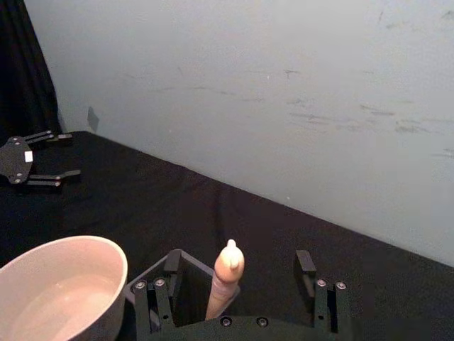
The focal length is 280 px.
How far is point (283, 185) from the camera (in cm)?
47.8
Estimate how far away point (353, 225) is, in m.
0.424
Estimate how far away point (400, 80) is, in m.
0.318
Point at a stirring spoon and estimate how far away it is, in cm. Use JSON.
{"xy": [225, 283], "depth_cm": 16.2}
